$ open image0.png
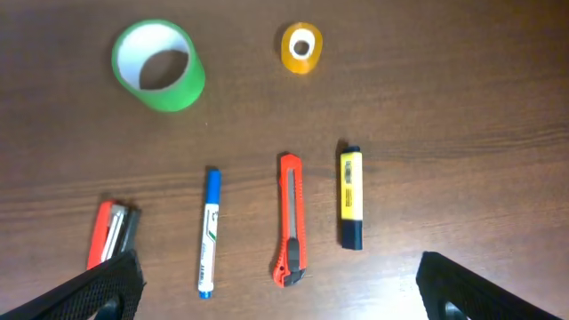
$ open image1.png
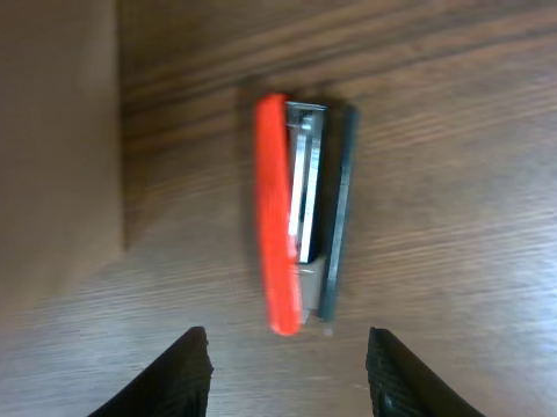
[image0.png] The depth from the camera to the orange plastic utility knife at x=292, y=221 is 0.329 m.
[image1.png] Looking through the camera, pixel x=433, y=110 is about 0.149 m away.
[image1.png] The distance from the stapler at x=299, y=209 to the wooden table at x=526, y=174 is 0.092 m.
